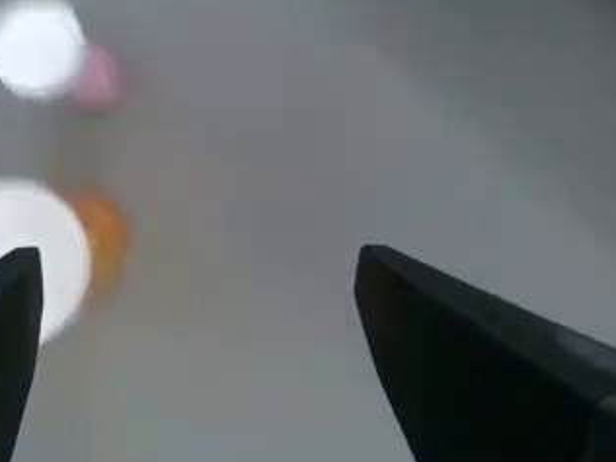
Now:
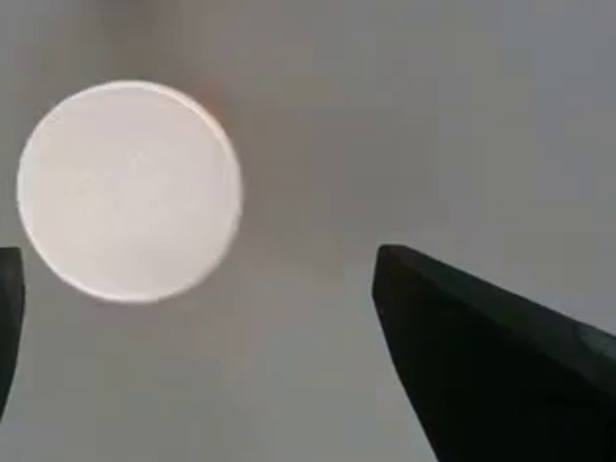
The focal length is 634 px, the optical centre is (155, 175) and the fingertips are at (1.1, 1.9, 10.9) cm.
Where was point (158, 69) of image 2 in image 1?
[78, 177]
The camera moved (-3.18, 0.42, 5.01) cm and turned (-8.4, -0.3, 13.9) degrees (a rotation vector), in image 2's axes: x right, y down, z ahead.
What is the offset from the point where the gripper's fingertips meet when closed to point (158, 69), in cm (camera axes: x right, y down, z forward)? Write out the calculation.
In image 1: (78, 177)
Lens distortion: small
Corrected for the turn = (78, 177) rotated by (8.4, 0.3, -13.9) degrees = (72, 103)
Parallax in x = 72 − 158 = -86 px
Pixels from centre = 72 − 155 = -83 px
Depth = (focal length × move right − pixels from centre × move ahead) ÷ parallax = (634 × (-3.18) − (-83) × 5.01) ÷ (-86) = (-2016.12 − (-415.83)) ÷ (-86) = -1600.29 ÷ (-86) = 18.6 cm
Right of the camera = (x − centre x) × depth ÷ focal length = (158 − 155) × 18.6 ÷ 634 = 0.1 cm
Down from the camera = (y − centre y) × depth ÷ focal length = (69 − 175) × 18.6 ÷ 634 = -3.1 cm
Offset = (right, down, depth) − fingertips = (0.1, -3.1, 18.6) − (1.1, 1.9, 10.9) = (-1.0, -5.0, 7.7) cm
Between the fingers? no
